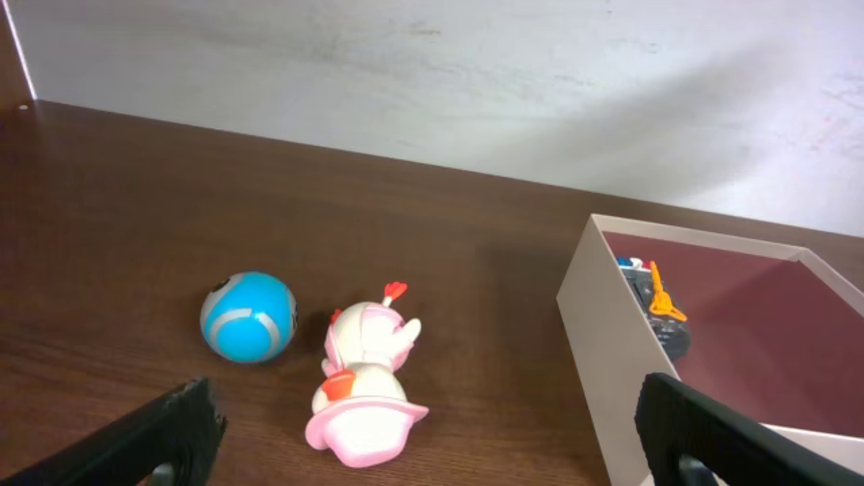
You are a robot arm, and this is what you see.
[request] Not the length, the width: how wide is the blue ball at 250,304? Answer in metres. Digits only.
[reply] 0.055
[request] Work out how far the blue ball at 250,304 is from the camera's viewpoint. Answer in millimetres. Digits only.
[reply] 266
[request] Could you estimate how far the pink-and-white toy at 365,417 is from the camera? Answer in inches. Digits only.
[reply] 9.0
